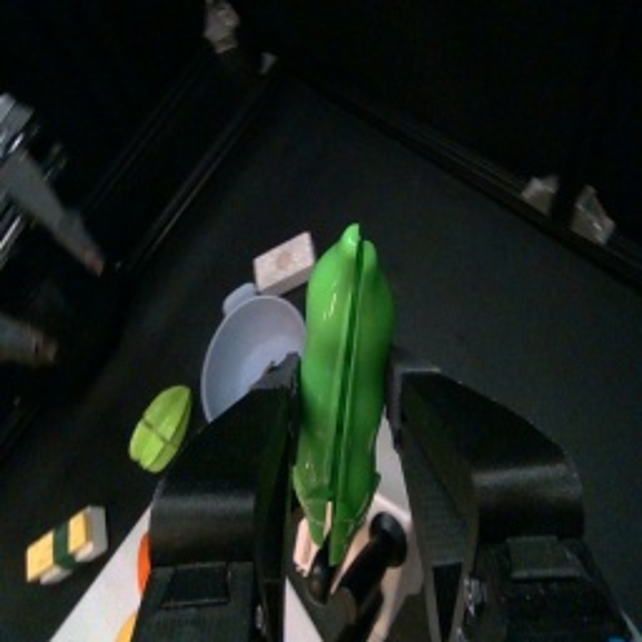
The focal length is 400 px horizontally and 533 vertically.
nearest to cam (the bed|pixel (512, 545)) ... No bed in this image.
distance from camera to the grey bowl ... 0.390 m.
